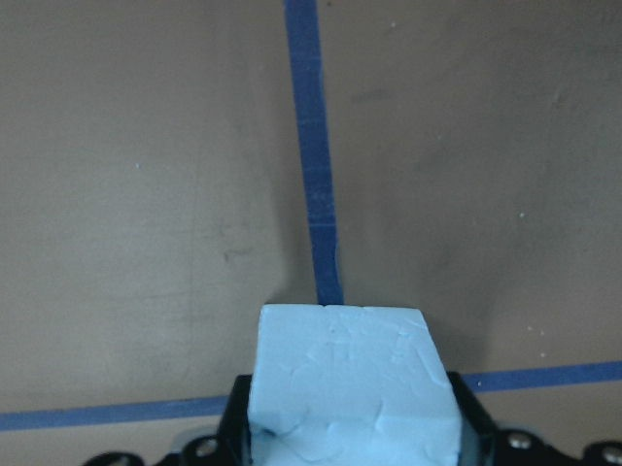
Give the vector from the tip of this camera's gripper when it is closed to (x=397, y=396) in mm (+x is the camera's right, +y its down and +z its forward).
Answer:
(13, -11, -31)

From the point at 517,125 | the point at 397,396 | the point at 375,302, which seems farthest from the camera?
the point at 375,302

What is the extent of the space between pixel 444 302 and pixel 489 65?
8.6 cm

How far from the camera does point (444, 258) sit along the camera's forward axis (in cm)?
16.8

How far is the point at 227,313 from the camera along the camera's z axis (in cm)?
17.6

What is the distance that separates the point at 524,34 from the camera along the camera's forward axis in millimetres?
142

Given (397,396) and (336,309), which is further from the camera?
(336,309)

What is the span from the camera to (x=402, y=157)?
6.10 inches

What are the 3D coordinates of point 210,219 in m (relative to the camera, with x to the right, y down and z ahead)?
(-0.037, -0.005, 0.163)

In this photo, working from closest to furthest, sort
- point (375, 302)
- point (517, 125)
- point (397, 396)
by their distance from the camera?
point (397, 396)
point (517, 125)
point (375, 302)

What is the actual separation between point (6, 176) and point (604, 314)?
22.8 centimetres

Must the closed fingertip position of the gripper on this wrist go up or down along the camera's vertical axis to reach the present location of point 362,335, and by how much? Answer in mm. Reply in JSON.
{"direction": "up", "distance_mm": 23}

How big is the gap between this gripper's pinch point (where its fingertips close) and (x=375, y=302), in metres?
0.036

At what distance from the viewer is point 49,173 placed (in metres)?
0.157

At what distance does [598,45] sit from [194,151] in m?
0.135

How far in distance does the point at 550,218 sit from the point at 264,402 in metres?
0.118

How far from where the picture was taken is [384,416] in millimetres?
122

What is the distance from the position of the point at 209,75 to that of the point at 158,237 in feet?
0.198

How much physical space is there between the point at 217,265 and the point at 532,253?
11.7 centimetres

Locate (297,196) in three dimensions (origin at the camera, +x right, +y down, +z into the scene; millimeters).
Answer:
(-5, -13, 160)

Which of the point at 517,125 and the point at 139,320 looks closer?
the point at 517,125

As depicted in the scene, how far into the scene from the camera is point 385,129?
15.2 centimetres

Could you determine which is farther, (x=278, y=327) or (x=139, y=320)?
(x=139, y=320)

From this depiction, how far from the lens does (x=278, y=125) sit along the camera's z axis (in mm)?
151

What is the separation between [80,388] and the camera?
0.620 feet

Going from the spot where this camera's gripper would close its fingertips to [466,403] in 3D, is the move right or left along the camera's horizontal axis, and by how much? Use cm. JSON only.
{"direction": "right", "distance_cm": 3.2}

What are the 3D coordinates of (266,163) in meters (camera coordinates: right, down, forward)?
(-0.016, -0.024, 0.156)
